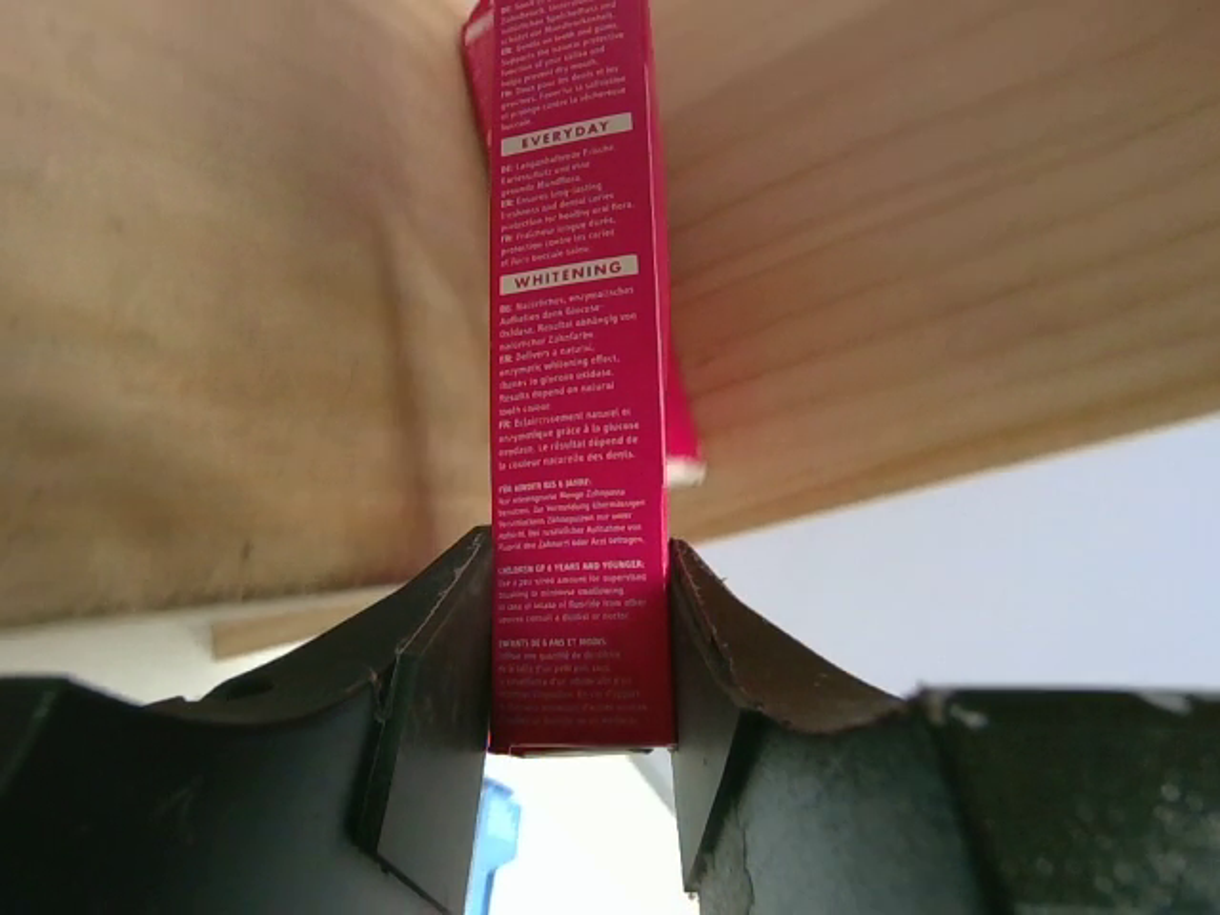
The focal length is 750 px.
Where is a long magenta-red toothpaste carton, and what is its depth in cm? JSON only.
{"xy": [578, 208], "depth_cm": 14.5}
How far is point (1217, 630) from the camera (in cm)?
46.2
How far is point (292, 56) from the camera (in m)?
0.17
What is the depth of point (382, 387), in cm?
16.5
